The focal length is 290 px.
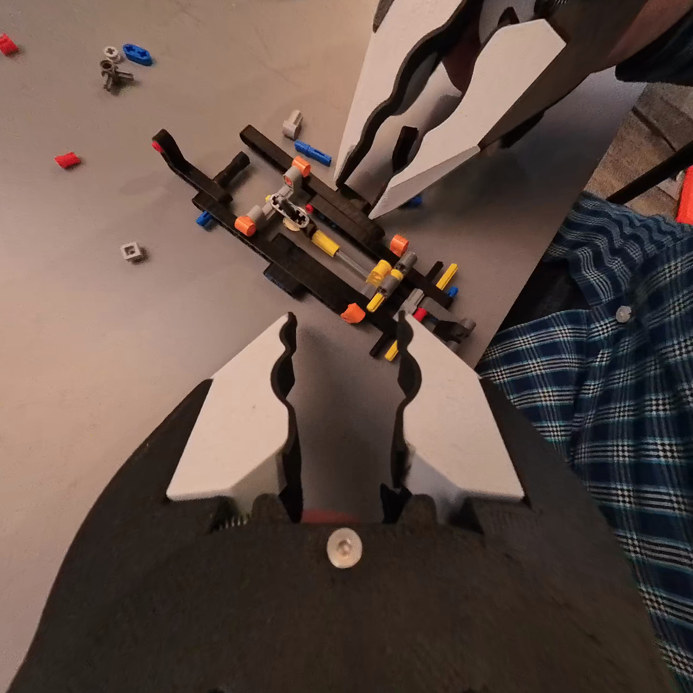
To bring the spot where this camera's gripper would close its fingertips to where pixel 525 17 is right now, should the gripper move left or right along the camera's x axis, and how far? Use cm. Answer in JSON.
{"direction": "right", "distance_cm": 7.6}

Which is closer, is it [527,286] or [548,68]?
[548,68]

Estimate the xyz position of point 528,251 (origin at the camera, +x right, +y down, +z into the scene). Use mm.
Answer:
(122, -64, 195)

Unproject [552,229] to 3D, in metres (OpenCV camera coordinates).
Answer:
(0.143, -0.081, 0.201)

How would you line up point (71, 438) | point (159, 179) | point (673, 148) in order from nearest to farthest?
point (71, 438) → point (159, 179) → point (673, 148)

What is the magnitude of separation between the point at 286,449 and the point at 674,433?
0.549 ft

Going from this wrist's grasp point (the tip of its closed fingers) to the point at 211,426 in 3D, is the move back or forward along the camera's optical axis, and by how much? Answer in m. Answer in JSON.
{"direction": "back", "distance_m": 0.076}

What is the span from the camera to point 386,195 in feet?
0.52

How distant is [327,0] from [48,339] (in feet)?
0.94

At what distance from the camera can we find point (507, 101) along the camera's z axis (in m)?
0.12

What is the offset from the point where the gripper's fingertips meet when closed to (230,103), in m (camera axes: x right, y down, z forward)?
(-0.073, -0.137, 0.031)

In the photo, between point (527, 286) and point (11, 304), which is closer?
point (11, 304)

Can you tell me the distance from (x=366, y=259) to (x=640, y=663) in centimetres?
17.0

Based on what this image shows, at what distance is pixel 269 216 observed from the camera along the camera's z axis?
16.6 cm

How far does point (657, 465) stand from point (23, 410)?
0.29 m

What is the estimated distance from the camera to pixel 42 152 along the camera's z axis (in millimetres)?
160

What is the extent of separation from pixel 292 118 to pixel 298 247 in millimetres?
85

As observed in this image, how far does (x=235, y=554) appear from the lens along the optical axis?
0.158 ft

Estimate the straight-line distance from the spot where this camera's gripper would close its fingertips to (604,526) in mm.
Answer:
119

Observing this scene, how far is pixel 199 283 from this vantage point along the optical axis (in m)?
0.16

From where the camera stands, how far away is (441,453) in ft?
0.23

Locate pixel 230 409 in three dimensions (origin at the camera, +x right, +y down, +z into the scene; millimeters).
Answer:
(-32, 18, 81)

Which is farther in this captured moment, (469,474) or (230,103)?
(230,103)

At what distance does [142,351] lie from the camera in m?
0.15

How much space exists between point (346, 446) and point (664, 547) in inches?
5.57

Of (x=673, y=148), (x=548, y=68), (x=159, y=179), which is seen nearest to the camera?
(x=548, y=68)

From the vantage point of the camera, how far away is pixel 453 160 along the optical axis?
14.2cm
